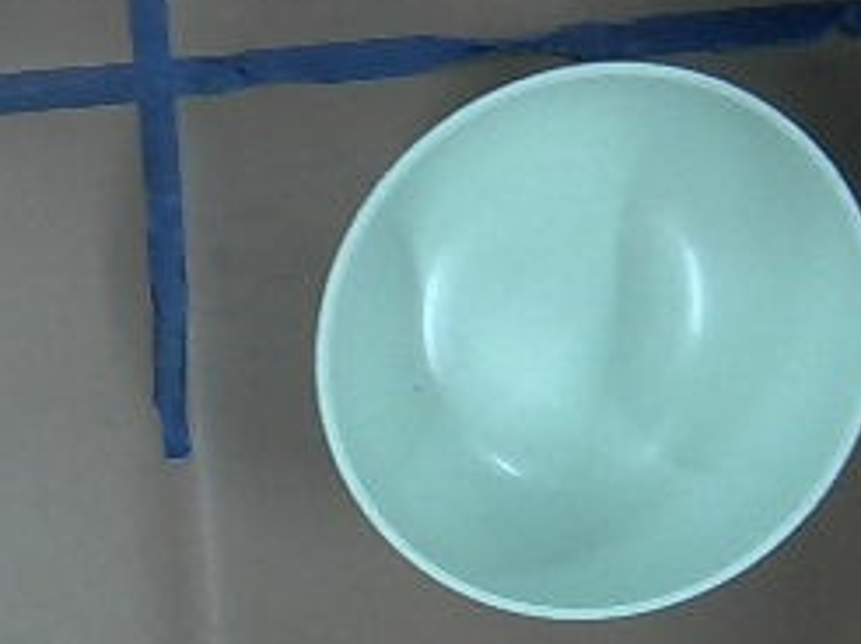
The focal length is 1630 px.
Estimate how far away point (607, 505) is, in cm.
42.9
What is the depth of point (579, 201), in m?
0.420
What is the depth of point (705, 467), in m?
0.424
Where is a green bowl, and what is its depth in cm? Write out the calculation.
Pixel: (603, 320)
Endpoints: (598, 64), (598, 617)
Apparent size = 617 - 64 = 553 px
Actual size ≈ 13.4 cm
Distance = focal length · actual size / apparent size = 1630 · 13.4 / 553 = 39.5 cm
